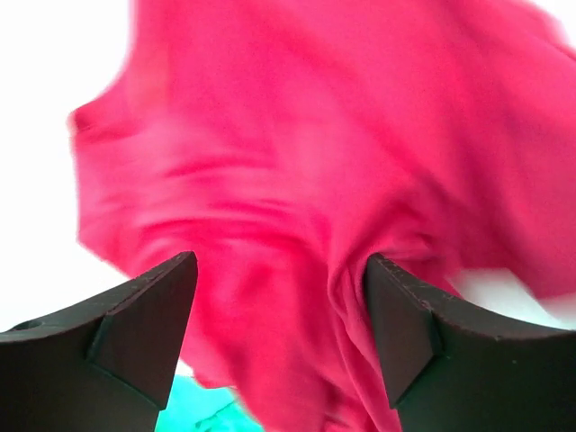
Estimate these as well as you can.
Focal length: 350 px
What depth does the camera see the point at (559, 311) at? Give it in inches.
about 6.1 inches
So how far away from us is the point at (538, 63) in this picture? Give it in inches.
about 5.4 inches
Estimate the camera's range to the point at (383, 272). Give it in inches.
about 4.6 inches
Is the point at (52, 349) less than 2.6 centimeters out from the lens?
no
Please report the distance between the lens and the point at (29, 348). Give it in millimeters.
about 56 millimeters
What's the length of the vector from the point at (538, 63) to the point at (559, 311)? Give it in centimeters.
about 10.7 centimeters
